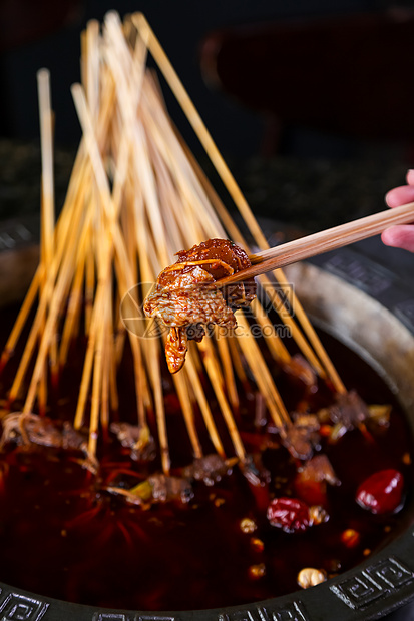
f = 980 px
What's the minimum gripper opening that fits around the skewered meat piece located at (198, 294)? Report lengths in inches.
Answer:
around 1.5 inches
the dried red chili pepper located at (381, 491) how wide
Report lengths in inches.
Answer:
around 0.8 inches
